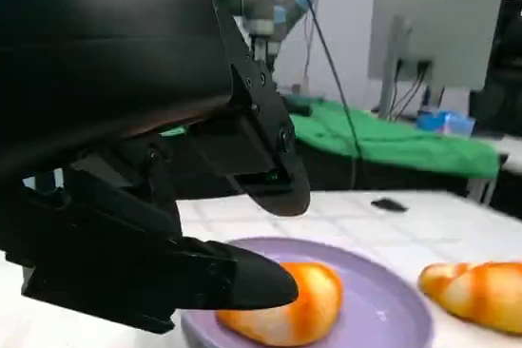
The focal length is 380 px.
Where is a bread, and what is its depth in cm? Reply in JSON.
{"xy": [300, 322], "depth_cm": 25.3}
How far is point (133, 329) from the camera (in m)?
0.28
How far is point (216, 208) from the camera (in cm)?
54.2
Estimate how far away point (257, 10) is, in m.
0.94
